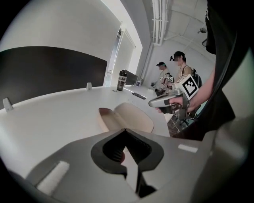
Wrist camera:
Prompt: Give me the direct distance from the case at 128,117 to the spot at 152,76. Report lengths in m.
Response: 2.668m

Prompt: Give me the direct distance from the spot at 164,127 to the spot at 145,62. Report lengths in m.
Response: 2.526m

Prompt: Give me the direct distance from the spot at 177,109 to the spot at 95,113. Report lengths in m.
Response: 0.329m

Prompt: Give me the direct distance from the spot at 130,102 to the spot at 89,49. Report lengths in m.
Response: 0.629m

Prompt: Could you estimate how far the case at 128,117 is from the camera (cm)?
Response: 22.0cm

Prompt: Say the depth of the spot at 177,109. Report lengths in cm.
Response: 19.4cm

